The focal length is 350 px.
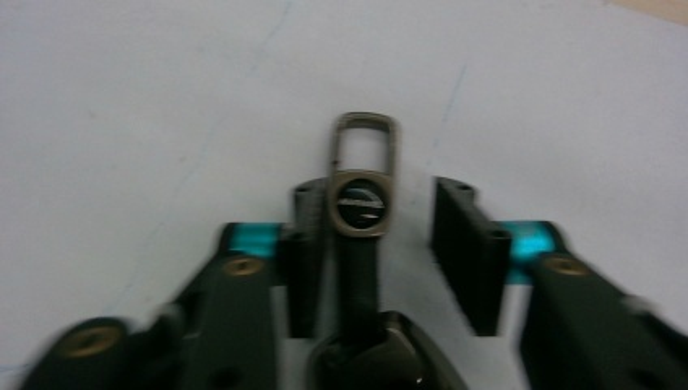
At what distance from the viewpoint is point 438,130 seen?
124 millimetres

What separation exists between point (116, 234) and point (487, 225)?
0.110 meters

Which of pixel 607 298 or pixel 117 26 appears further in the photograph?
pixel 117 26

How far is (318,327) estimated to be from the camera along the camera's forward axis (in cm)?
8.9

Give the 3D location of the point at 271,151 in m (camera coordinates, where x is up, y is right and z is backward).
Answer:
(0.015, -0.024, -0.121)

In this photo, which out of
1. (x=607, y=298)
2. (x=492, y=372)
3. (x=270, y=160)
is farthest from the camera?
(x=270, y=160)

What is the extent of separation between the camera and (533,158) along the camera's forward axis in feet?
0.395

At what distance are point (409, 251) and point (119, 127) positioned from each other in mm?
109

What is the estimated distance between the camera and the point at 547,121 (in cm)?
12.5

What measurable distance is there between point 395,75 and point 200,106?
0.072 metres

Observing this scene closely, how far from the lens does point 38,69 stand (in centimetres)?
13.2

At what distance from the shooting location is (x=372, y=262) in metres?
0.085

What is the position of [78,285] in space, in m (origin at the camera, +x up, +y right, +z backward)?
(-0.028, -0.082, -0.108)

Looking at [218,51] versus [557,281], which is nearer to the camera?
[557,281]

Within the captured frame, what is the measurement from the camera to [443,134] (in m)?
0.123

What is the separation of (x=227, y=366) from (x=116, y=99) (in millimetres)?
118

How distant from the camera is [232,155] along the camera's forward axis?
0.121 metres

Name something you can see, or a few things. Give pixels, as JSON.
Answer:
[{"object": "keyring", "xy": [364, 190]}]
